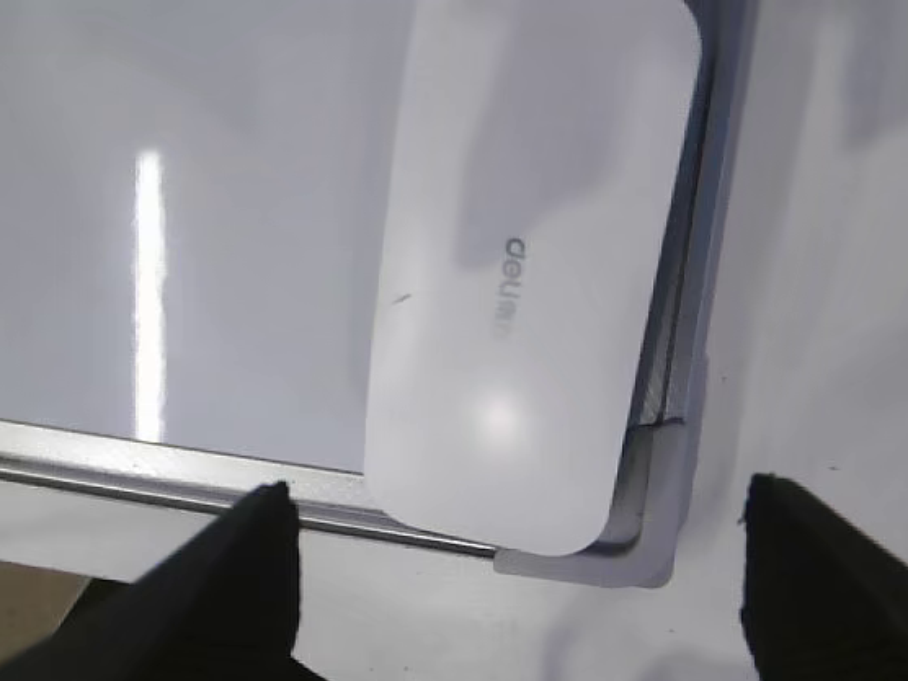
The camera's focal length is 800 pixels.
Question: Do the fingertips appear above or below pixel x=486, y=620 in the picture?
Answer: above

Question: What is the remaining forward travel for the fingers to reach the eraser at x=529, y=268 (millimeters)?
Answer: about 66 mm

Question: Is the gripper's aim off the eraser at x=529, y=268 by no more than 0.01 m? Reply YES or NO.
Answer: NO

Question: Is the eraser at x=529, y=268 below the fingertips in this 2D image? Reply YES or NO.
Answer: NO

